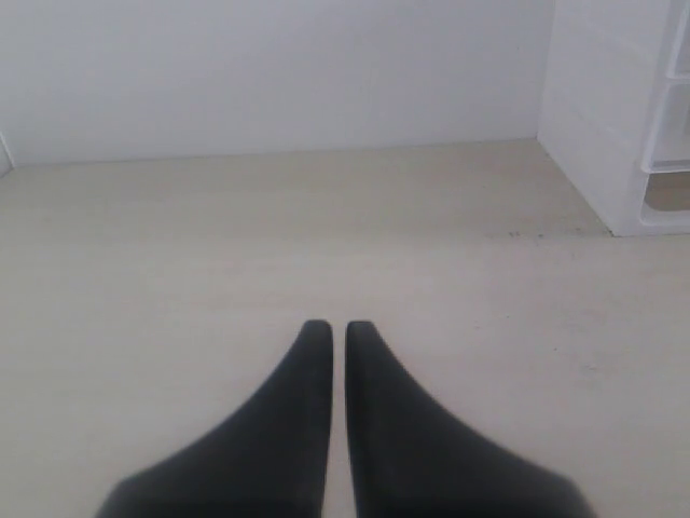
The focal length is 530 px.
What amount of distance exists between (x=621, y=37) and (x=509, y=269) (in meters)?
0.216

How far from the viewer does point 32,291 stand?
44.3cm

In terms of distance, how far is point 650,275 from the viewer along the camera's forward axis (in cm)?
41.0

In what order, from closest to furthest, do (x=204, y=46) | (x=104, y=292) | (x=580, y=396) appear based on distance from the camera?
(x=580, y=396), (x=104, y=292), (x=204, y=46)

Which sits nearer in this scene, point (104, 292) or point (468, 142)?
point (104, 292)

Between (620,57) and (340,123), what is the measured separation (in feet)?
1.005

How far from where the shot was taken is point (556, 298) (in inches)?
15.45

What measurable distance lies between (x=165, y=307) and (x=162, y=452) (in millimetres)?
134

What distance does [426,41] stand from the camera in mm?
596

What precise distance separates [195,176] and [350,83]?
21.0cm

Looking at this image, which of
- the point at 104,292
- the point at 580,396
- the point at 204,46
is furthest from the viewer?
the point at 204,46

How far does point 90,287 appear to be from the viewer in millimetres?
443

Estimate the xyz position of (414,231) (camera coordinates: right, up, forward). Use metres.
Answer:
(0.065, 0.003, 0.482)

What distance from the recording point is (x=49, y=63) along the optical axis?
60.9 cm

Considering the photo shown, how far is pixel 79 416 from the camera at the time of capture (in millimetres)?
330

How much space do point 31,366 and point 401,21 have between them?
47.9 centimetres

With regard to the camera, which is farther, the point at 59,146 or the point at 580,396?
the point at 59,146

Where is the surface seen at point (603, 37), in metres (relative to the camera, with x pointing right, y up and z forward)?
(0.232, 0.176, 0.478)

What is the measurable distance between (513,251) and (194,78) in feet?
1.336

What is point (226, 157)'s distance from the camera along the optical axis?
0.657 meters

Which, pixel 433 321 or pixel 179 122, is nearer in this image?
pixel 433 321

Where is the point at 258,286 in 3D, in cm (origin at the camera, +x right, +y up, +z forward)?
(-6.8, -4.2, 42.7)

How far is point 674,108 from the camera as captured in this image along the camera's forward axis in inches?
15.91
